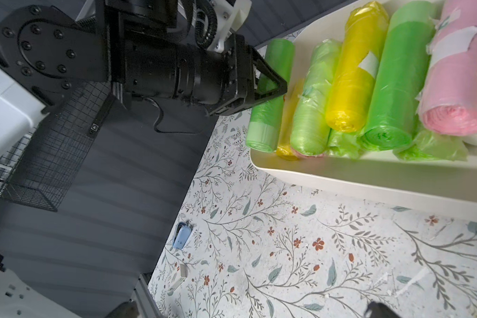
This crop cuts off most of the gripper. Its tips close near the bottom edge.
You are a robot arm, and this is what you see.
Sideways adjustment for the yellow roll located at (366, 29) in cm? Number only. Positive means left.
-13.2
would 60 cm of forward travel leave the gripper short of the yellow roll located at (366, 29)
no
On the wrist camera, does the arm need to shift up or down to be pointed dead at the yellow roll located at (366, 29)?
up
